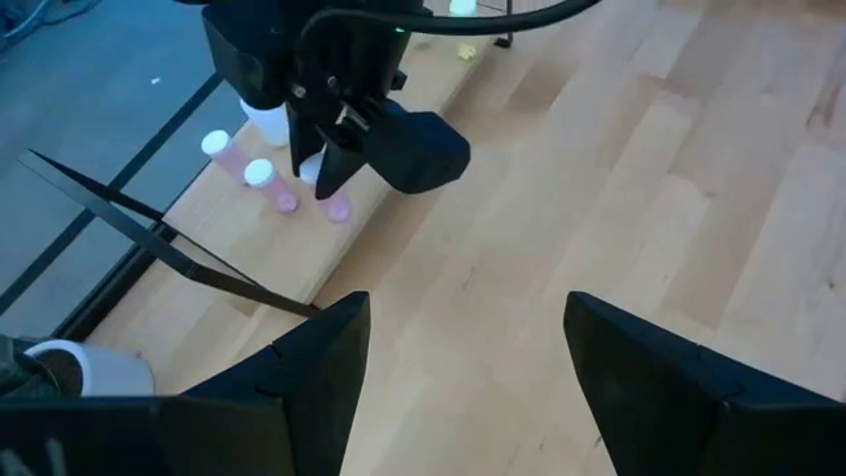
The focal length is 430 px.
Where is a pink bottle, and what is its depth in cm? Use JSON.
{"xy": [262, 179], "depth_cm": 37.6}
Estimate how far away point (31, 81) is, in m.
2.129
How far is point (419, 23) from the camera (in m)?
0.204
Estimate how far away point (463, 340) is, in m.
0.398
